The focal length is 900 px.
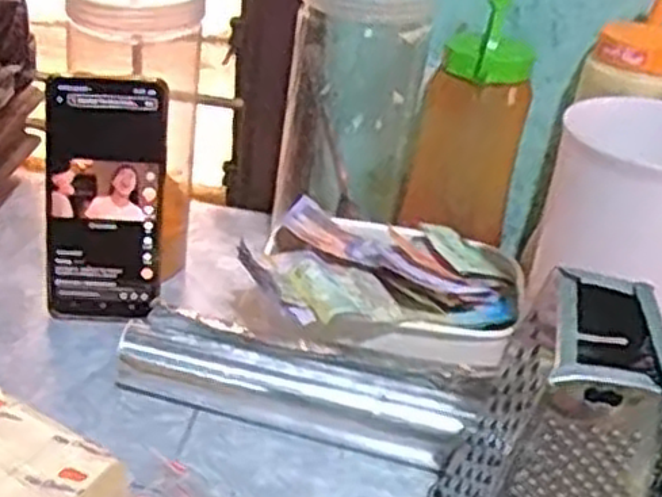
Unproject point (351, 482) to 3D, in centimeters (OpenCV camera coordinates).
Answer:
(1.0, 13.3, 51.7)

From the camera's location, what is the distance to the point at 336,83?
0.670m

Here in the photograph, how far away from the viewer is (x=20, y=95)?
687 millimetres

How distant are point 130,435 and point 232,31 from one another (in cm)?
39.1

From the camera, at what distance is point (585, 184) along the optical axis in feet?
1.577

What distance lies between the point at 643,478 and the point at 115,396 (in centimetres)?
30.7

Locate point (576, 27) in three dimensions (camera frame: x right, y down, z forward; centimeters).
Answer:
(16.2, -15.0, 66.1)

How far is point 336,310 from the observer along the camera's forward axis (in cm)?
53.9

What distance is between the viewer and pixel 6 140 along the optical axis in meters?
0.683

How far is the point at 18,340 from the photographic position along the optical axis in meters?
0.578

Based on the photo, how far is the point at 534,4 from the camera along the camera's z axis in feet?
2.162

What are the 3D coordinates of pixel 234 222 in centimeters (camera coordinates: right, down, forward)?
(-8.2, -2.1, 74.8)

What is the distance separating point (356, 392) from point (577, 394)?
18.8 cm

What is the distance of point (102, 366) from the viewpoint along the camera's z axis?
0.568 metres

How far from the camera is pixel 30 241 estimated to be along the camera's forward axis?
26.96 inches
